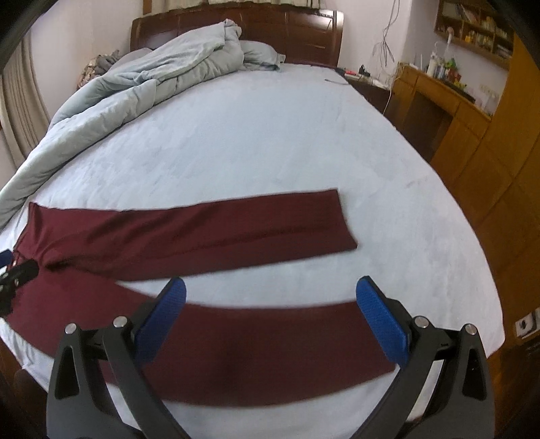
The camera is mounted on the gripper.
<question>what's the gap in depth from the point at (233, 289) to the point at (441, 221)
Report lengths in m. A rough figure will do.</question>
<answer>0.10 m</answer>
<question>what's the gap in depth from the point at (205, 207) to the point at (184, 152)
Report lengths in m. A rough figure will do.</question>
<answer>0.13 m</answer>
<question>what's the gap in depth from the point at (136, 183) to the point at (421, 138)
Report lengths in m. A rough figure will do.</question>
<answer>1.07 m</answer>
<question>Give the depth of the point at (295, 382) relative to the camera. Report lengths in m. A rough figure will do.</question>
<answer>0.22 m</answer>
<question>For the log: distance between the point at (421, 138) and the point at (295, 382) in m? A rough figure will do.</question>
<answer>2.18 m</answer>
<question>What's the spatial distance between the point at (441, 221) and the point at (136, 183) in m? A rough figure will do.</question>
<answer>0.80 m</answer>
<question>How far from the point at (205, 207) is the point at (233, 289) in m? A rough figure will do.</question>
<answer>0.17 m</answer>
